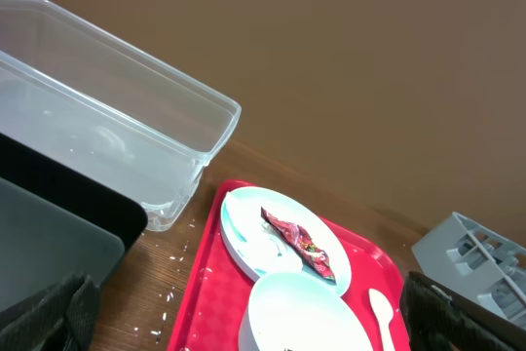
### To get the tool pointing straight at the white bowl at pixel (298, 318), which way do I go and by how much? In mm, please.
right 47 millimetres, then down 178 millimetres

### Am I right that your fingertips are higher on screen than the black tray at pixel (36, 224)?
no

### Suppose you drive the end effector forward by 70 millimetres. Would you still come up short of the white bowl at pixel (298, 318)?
yes

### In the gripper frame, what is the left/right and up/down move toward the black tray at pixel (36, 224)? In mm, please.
left 184 millimetres, then down 84 millimetres

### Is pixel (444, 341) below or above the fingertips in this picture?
below

